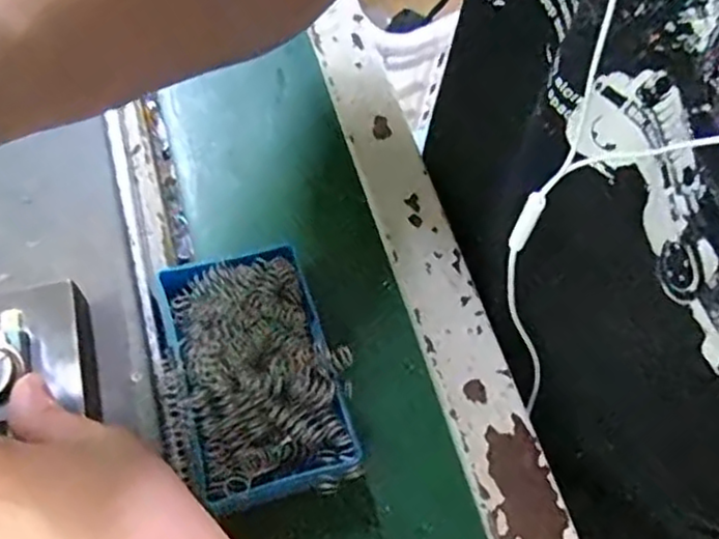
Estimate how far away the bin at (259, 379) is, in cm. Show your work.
Edges: (237, 257), (283, 497)
Real span ≈ 11.5 cm
Span in pixels = √((283 - 237)² + (497 - 257)²) = 244 px
Focal length ≈ 690 px
Depth = focal length · real span / span in pixels = 690 · 11.5 / 244 = 32.5 cm
